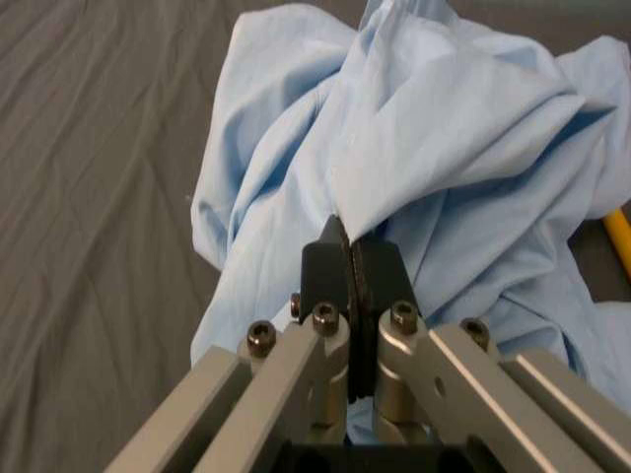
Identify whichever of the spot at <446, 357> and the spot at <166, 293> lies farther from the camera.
spot at <166, 293>
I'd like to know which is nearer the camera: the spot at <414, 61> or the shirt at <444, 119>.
shirt at <444, 119>
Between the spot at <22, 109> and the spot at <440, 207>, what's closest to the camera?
spot at <440, 207>
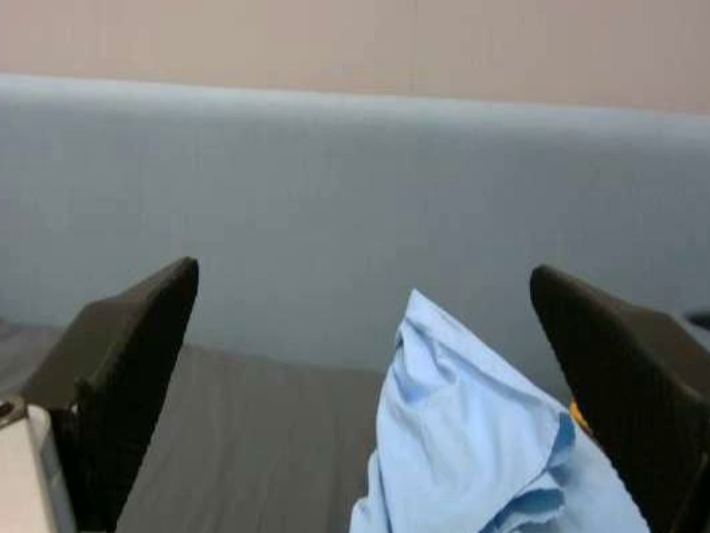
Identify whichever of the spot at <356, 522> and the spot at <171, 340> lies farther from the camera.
spot at <356, 522>
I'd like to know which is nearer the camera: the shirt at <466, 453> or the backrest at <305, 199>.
shirt
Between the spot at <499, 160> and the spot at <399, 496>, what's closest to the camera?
spot at <399, 496>
